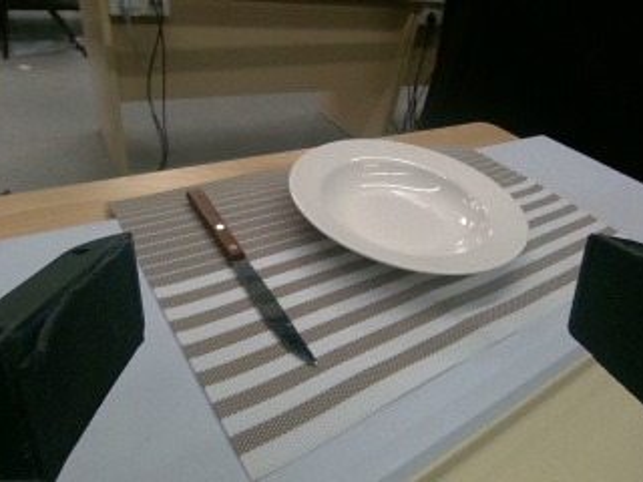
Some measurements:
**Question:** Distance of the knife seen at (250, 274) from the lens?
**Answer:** Measured from the camera, the knife seen at (250, 274) is 0.329 m away.

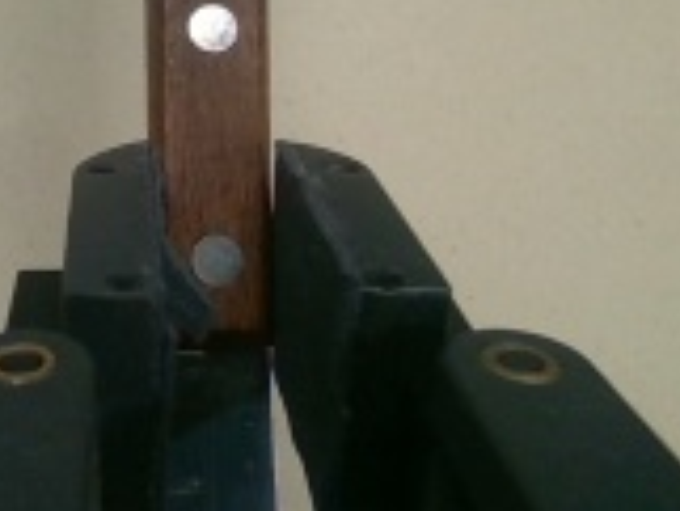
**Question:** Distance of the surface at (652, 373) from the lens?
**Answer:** Measured from the camera, the surface at (652, 373) is 0.181 m away.

